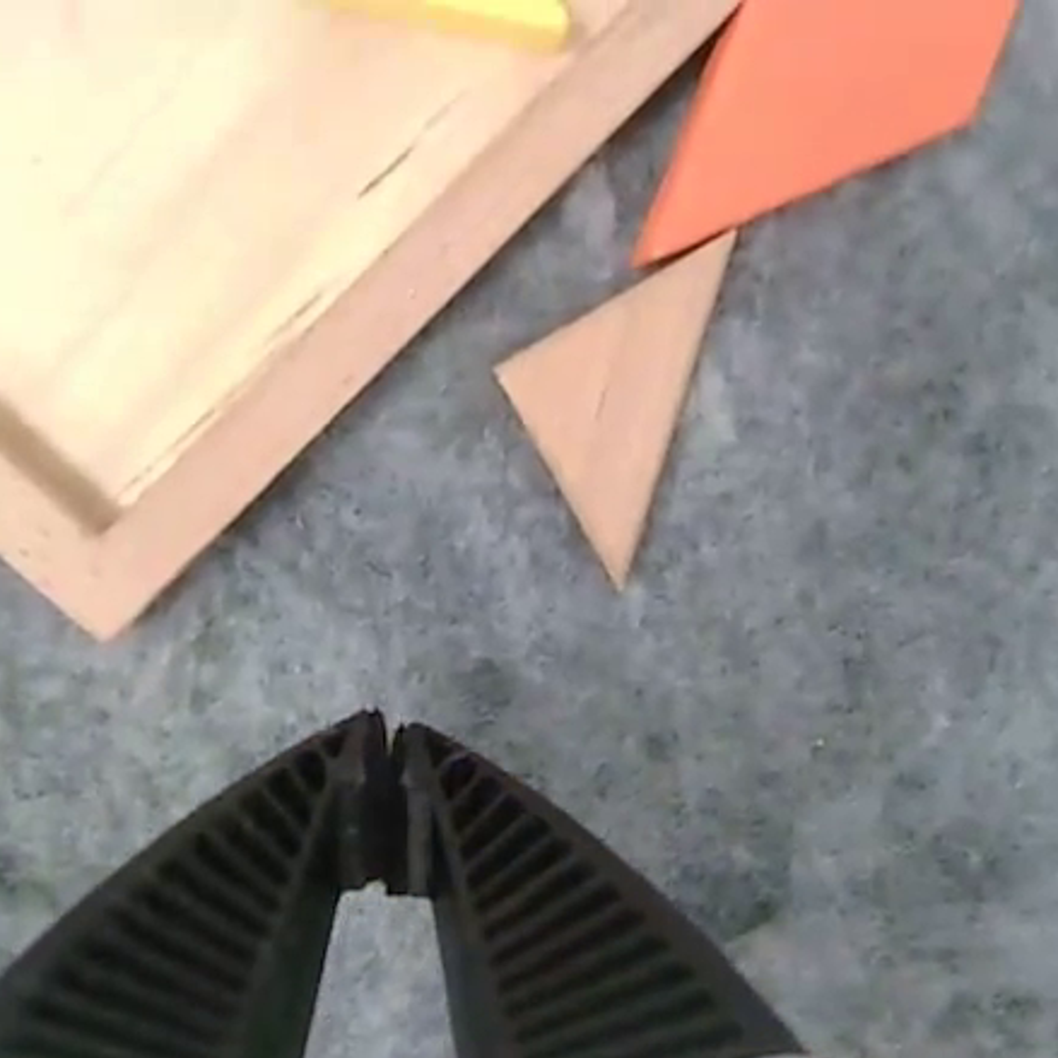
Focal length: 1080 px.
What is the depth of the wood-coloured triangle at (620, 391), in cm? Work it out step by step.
Actual size ≈ 2.4 cm
Edge pixels: (511, 357), (681, 411)
Size in pixels = √((681 − 511)² + (411 − 357)²) = 178 px
Distance from the camera = focal length × actual size / size in pixels = 1080 × 2.4 / 178 = 14.6 cm
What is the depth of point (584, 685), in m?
0.155
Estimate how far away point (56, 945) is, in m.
0.090
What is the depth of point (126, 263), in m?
0.134
